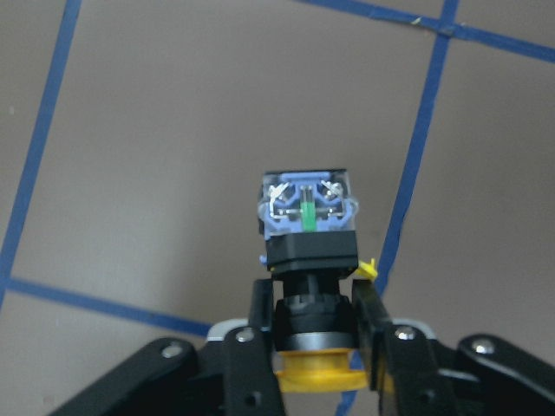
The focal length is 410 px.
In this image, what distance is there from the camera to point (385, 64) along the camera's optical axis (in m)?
0.262

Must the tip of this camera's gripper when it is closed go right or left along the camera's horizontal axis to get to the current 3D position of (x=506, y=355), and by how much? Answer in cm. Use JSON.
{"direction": "right", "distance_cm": 4.4}

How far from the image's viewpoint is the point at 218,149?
260 millimetres

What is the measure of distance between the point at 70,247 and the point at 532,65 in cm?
32.0

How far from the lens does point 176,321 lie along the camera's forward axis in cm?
25.8

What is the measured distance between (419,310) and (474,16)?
0.195 meters

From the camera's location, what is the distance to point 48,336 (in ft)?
0.843

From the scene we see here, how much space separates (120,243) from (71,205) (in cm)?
3.9

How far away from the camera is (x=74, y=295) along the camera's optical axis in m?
0.257

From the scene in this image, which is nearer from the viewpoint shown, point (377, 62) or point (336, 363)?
point (336, 363)

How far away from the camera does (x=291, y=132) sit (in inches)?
10.26

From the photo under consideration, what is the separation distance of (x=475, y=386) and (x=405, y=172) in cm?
17.7

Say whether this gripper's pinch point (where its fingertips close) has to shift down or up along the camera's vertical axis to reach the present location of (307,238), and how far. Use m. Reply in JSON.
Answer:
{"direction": "up", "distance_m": 0.027}

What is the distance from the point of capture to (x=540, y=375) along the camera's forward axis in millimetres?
94

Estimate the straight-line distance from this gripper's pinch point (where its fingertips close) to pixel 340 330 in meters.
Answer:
0.025

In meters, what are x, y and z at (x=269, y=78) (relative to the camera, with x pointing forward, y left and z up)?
(0.261, 0.010, 0.083)

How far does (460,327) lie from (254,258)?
0.460 feet

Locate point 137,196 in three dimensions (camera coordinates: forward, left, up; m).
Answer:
(0.259, 0.094, 0.007)

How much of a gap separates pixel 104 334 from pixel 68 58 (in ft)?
0.586

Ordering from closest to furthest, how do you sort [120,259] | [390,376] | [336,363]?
[390,376] < [336,363] < [120,259]

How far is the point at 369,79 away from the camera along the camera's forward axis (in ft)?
0.859

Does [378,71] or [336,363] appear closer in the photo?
[336,363]

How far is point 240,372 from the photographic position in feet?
0.301

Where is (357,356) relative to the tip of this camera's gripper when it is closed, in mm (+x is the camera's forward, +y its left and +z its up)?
(0, -17, -20)

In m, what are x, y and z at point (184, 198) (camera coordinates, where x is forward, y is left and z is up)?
(0.259, 0.064, 0.005)

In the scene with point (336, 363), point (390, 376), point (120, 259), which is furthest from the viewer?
point (120, 259)

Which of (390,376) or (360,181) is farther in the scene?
(360,181)
